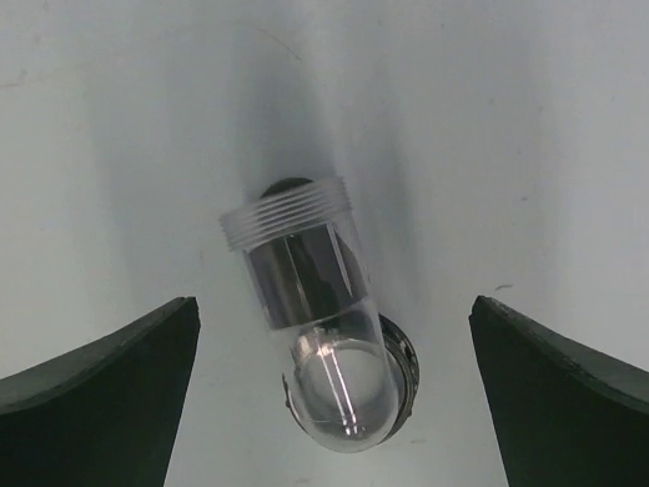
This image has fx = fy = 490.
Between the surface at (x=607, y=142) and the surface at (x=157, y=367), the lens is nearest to the surface at (x=157, y=367).
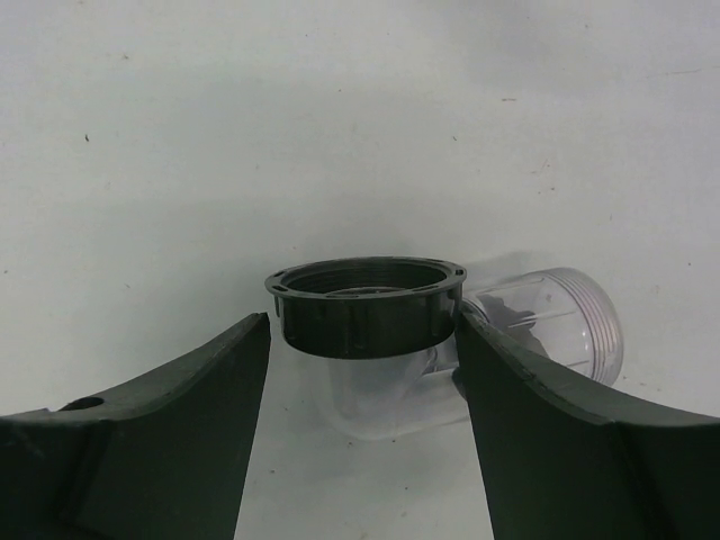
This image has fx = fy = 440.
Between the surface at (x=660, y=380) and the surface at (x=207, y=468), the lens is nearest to the surface at (x=207, y=468).
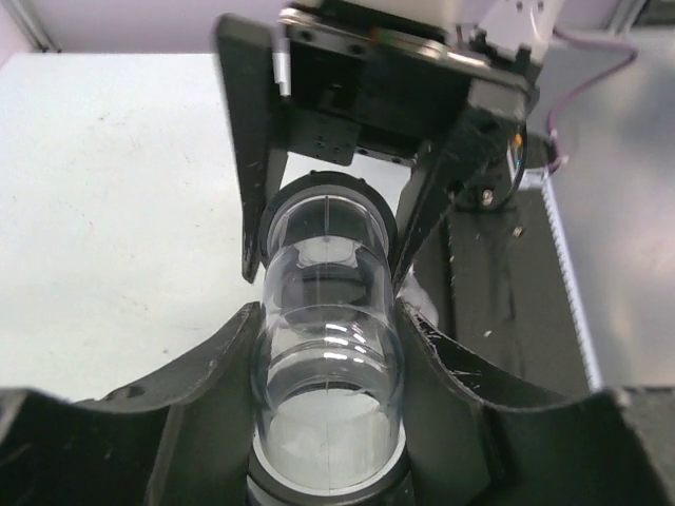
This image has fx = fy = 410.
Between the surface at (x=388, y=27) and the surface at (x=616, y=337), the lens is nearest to the surface at (x=388, y=27).
